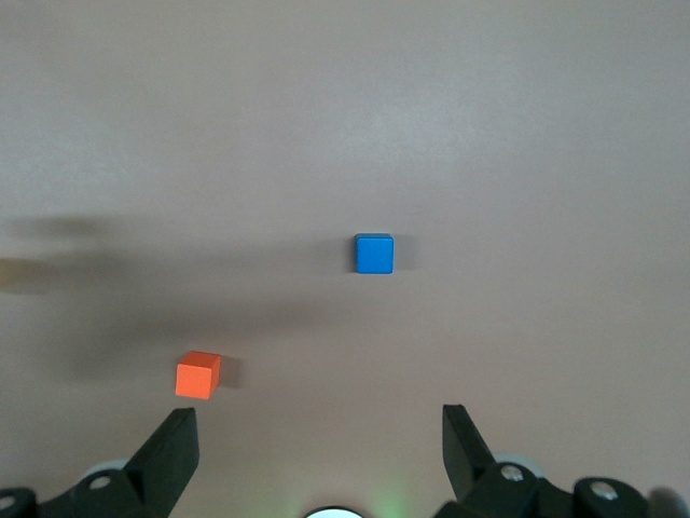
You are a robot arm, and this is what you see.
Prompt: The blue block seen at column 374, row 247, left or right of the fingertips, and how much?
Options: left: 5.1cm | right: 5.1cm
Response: right: 5.1cm

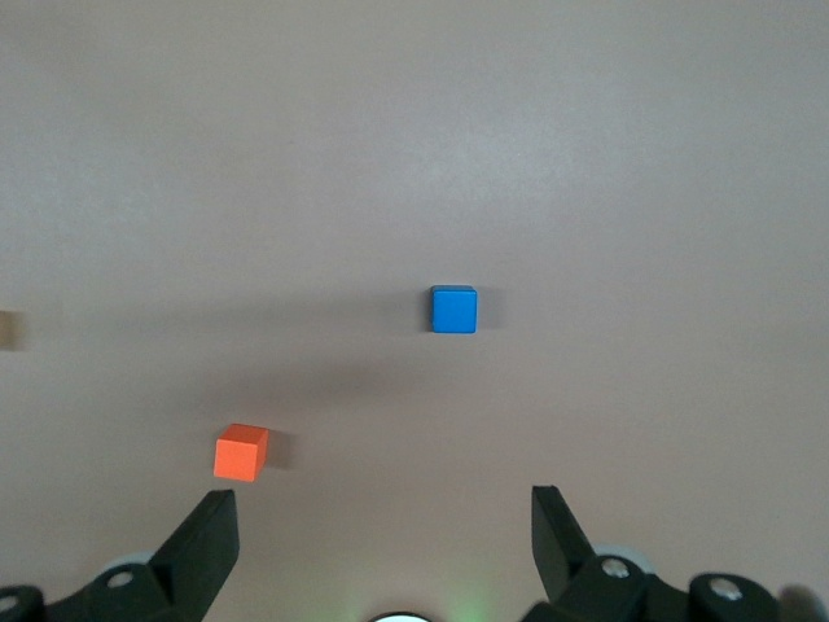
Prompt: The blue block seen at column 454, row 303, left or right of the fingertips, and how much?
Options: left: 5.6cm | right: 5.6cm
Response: right: 5.6cm

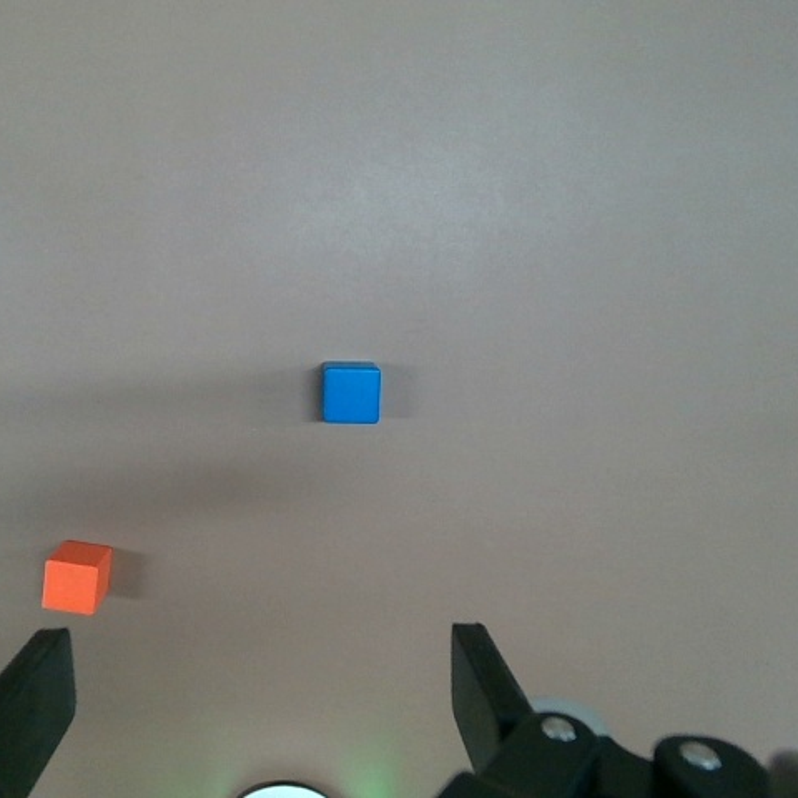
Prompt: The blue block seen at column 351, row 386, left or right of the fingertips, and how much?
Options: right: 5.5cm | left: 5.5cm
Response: right: 5.5cm

